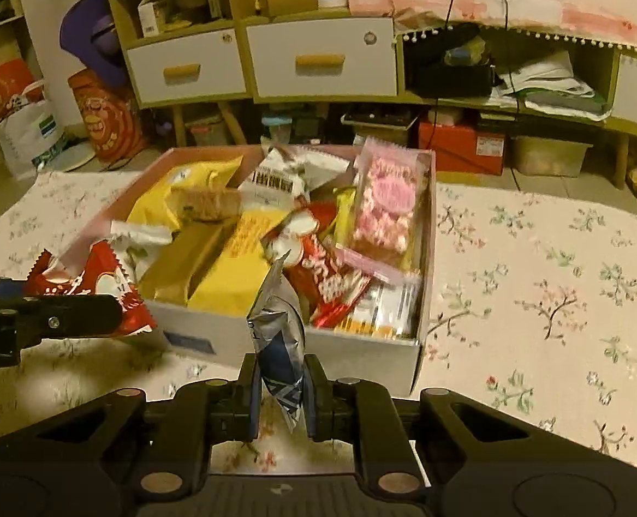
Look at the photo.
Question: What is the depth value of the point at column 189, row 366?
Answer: About 224mm.

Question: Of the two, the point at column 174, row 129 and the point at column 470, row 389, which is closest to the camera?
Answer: The point at column 470, row 389.

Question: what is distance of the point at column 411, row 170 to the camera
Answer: About 253mm.

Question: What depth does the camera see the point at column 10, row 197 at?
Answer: About 1260mm.

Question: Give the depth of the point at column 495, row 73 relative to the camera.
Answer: About 845mm.

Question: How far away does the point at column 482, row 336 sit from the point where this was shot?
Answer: About 227mm.

